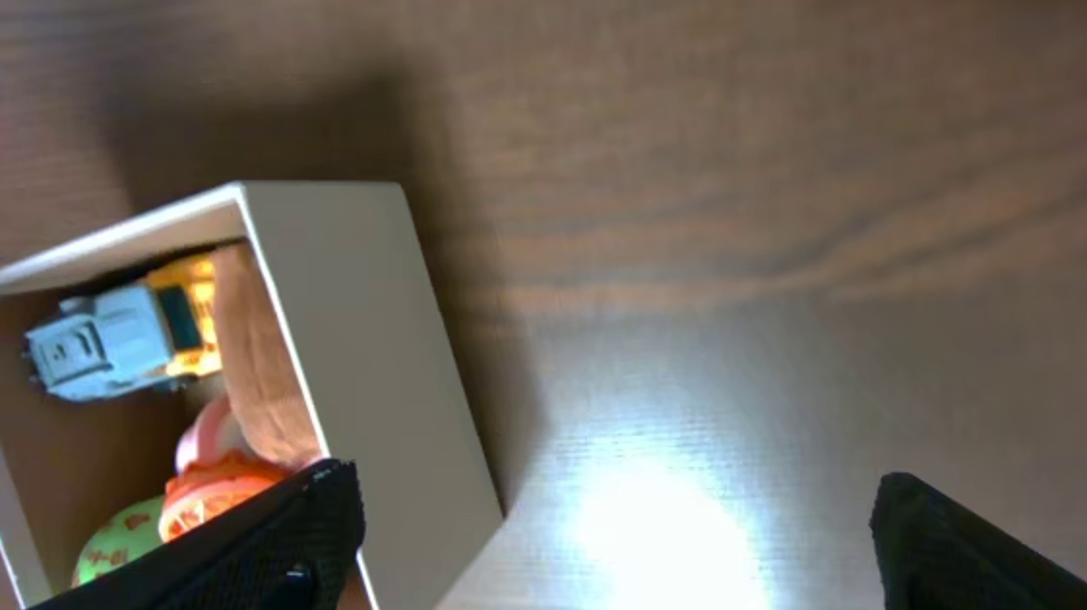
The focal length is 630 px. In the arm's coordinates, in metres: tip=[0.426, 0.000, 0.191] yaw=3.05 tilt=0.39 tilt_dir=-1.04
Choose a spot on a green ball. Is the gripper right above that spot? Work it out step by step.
Green ball: at (124, 539)
Spot straight below the gripper: (716, 314)
Error right in the image ~ -0.257 m
Error up in the image ~ -0.102 m
Image right, in the arm's axes = (cos(yaw), sin(yaw)) = (cos(3.05), sin(3.05)) = (-0.996, 0.091)
Image up, in the arm's axes = (-sin(yaw), cos(yaw)) = (-0.091, -0.996)
Move = error right * image right + error up * image up = -0.257 * (-0.996, 0.091) + (-0.102) * (-0.091, -0.996) = (0.265, 0.078) m
Target = tip + move = (0.426, 0.000) + (0.265, 0.078) = (0.691, 0.078) m
Distance to move = sqrt(0.265**2 + 0.078**2) = 0.276 m
Lined up (within 0.02 m)? 0.276 >= 0.02, so no
